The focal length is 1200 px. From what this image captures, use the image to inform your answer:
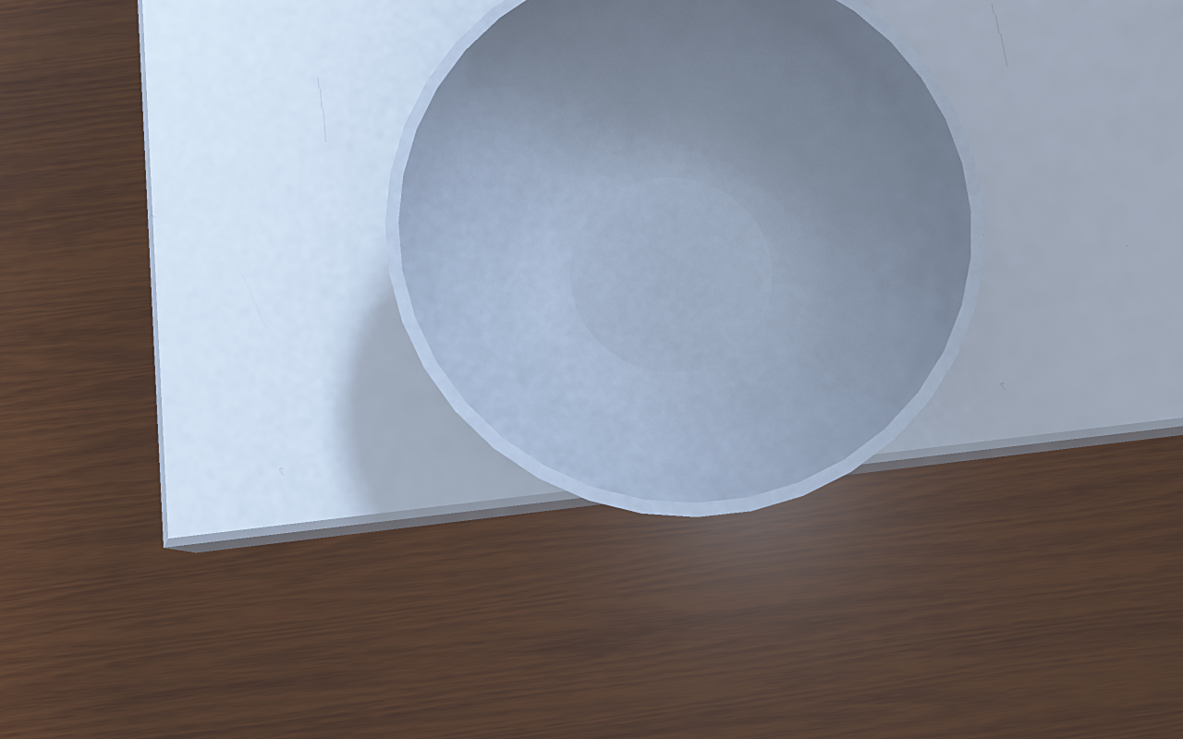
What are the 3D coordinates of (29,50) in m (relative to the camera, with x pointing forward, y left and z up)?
(1.016, 0.478, 0.271)

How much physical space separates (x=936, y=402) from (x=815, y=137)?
0.076 meters

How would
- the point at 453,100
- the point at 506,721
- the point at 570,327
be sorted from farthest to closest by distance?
the point at 506,721 → the point at 570,327 → the point at 453,100

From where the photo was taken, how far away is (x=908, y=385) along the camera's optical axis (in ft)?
0.881

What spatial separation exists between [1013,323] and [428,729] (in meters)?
0.695

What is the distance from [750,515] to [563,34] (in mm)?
685

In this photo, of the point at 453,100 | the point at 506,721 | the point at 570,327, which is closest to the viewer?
the point at 453,100

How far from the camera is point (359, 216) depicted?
12.66 inches

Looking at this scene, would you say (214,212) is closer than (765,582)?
Yes

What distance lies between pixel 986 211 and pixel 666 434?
0.108 metres

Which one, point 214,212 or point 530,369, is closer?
point 530,369

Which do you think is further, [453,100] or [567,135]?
[567,135]

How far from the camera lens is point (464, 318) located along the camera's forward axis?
290mm

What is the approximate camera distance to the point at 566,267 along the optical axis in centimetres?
31.4

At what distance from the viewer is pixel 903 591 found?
3.039 feet

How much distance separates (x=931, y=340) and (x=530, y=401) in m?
0.095

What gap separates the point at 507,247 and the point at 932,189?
106mm

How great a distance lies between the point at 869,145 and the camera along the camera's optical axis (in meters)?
0.298

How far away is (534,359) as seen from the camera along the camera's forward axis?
0.302m

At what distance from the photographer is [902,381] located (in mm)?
273

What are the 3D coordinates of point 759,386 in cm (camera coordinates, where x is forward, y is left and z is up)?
(30.5, -4.3, -0.4)

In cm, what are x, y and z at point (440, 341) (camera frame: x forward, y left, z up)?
(27.4, 3.5, 0.6)

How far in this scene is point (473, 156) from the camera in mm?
297
